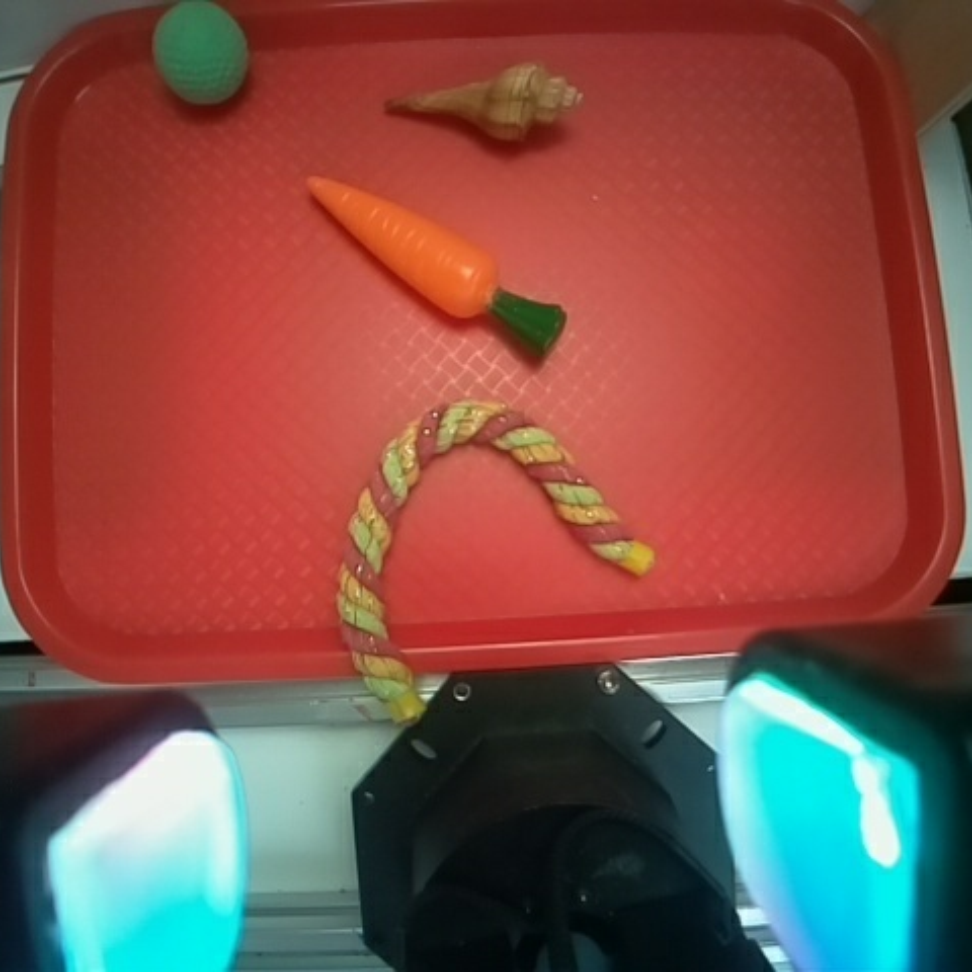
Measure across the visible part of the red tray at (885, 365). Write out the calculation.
Real size ~ 40.2 cm
Edges: (0, 349), (941, 316)
Size in the image = sqrt((941 - 0)**2 + (349 - 316)**2) = 942 px
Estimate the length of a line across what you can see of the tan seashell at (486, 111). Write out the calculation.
Real size ~ 2.3 cm
Edges: (479, 84), (494, 139)
Size in the image = sqrt((494 - 479)**2 + (139 - 84)**2) = 57 px
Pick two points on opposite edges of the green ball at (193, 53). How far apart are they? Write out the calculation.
Real size ~ 3.9 cm
Edges: (154, 53), (248, 53)
Size in the image = 248 - 154 = 94 px
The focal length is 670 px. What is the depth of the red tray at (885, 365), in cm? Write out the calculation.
Depth = focal length * real size / size in the image = 670 * 40.2 / 942 = 28.6 cm
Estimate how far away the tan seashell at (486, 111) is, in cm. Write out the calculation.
Depth = focal length * real size / size in the image = 670 * 2.3 / 57 = 27.0 cm
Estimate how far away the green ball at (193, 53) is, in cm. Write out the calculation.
Depth = focal length * real size / size in the image = 670 * 3.9 / 94 = 27.8 cm
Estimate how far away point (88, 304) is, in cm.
28.5
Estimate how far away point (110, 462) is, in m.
0.280
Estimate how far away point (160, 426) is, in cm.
28.2
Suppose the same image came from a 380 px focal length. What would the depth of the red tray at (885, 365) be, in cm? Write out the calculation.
Depth = focal length * real size / size in the image = 380 * 40.2 / 942 = 16.2 cm
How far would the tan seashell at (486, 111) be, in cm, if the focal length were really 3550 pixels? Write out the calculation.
Depth = focal length * real size / size in the image = 3550 * 2.3 / 57 = 143.2 cm
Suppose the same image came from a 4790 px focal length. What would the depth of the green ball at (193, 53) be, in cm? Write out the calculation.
Depth = focal length * real size / size in the image = 4790 * 3.9 / 94 = 198.7 cm
